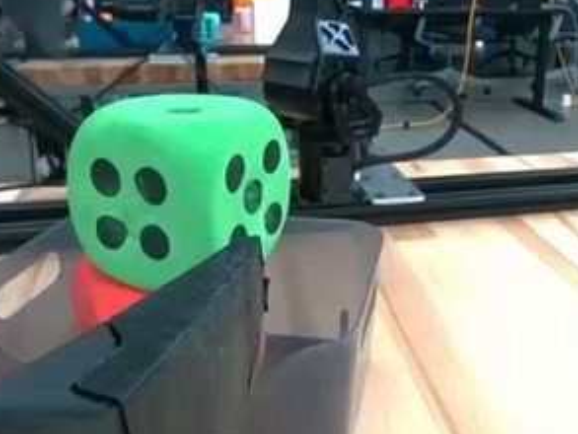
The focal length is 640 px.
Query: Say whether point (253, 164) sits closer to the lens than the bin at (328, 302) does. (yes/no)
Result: yes
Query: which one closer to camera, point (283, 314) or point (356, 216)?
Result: point (283, 314)
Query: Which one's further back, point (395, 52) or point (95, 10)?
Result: point (395, 52)
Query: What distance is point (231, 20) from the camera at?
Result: roughly 179.3 cm
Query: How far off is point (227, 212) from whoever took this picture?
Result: roughly 28.8 cm
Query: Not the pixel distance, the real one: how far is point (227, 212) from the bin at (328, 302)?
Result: roughly 13.1 cm
